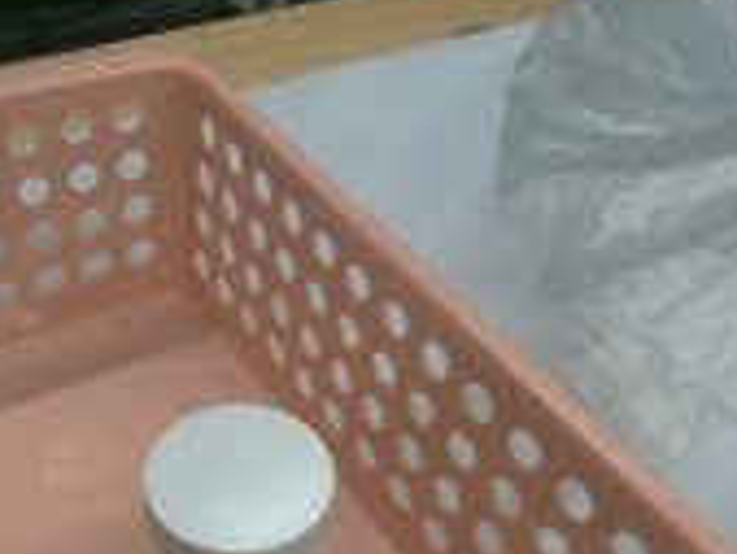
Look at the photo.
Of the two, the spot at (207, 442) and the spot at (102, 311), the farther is the spot at (102, 311).
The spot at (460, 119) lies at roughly 0.424 m from the camera.
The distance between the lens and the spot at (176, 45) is 0.489 m.
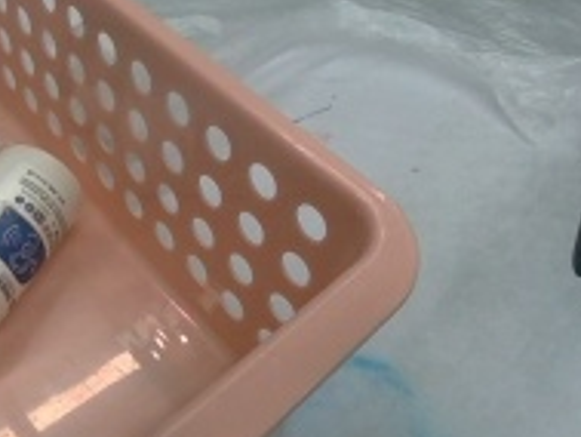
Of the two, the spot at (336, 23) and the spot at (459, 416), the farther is the spot at (336, 23).
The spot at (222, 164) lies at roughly 0.155 m from the camera.
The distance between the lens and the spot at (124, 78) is 0.170 m.
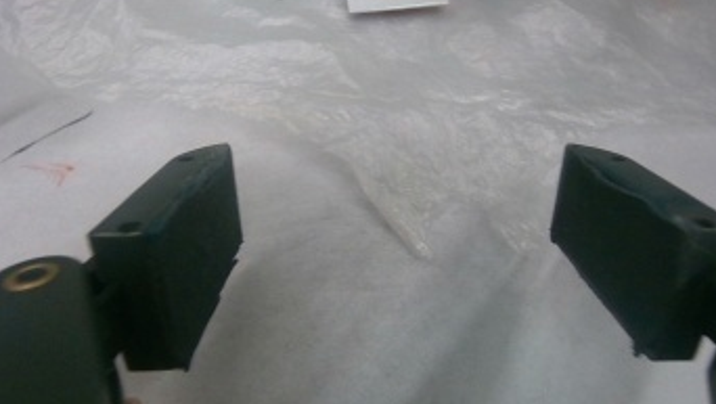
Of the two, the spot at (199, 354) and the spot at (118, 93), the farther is the spot at (118, 93).
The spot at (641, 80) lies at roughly 0.145 m from the camera.
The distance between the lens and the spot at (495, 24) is 0.154 m.
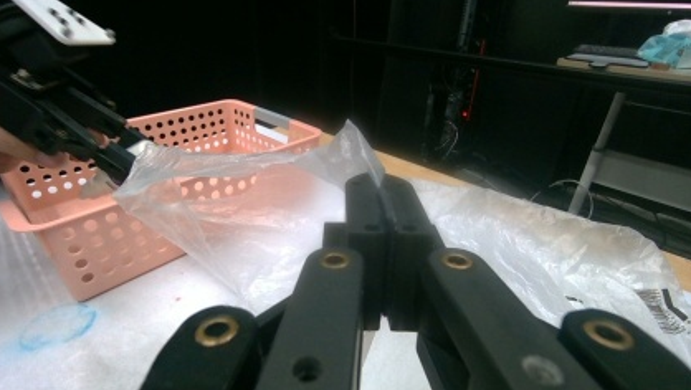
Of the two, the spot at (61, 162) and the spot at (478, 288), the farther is the spot at (61, 162).
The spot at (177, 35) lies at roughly 1.118 m from the camera.
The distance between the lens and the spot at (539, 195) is 1.680 m.
